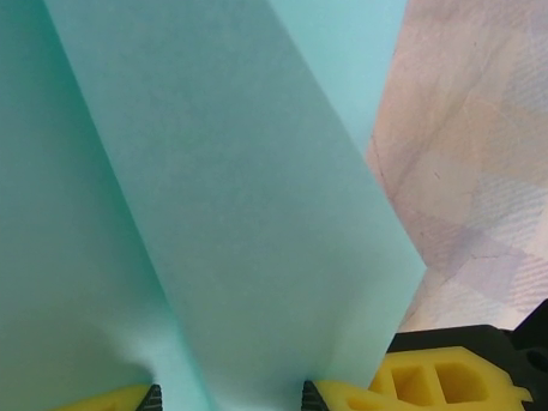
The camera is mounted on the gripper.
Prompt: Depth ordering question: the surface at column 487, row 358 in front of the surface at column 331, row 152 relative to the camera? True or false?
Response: false

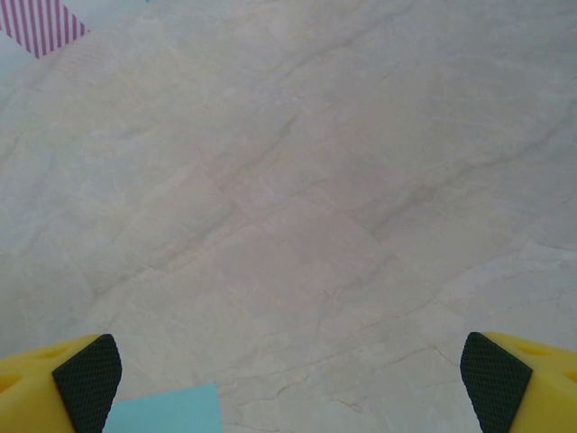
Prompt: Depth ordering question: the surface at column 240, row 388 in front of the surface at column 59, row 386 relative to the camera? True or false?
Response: false

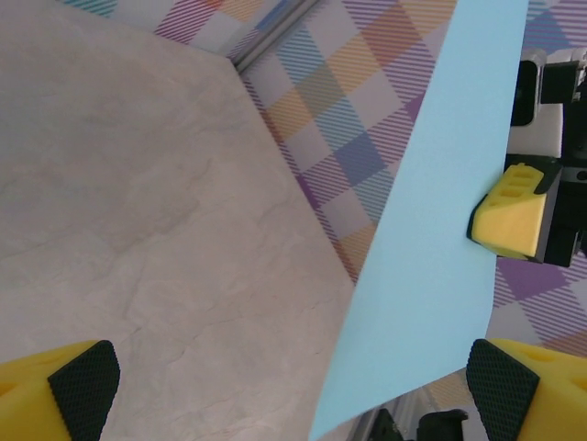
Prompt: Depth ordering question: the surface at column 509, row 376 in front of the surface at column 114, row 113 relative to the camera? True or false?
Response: true

